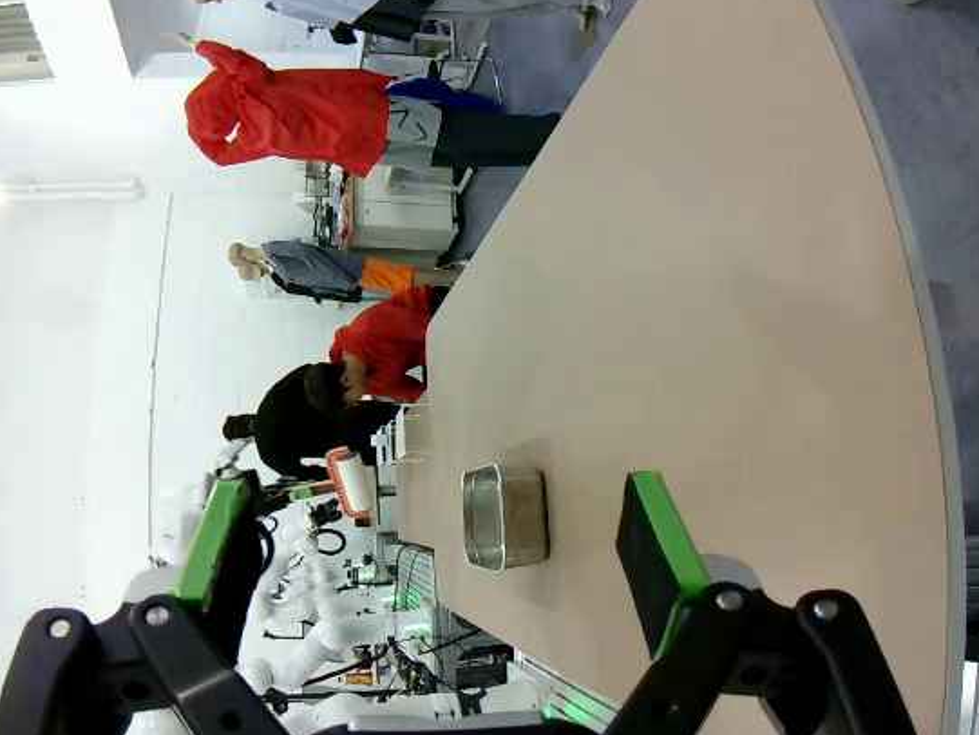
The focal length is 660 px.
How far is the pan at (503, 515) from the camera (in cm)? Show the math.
Physical size ≈ 12.0 cm
Edges: (502, 463), (508, 570)
Apparent size = √((508 - 502)² + (570 - 463)²) = 107 px
Depth = focal length × physical size / apparent size = 660 × 12.0 / 107 = 74.0 cm
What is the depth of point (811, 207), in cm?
33.2
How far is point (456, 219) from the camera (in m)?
4.911
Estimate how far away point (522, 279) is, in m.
0.823
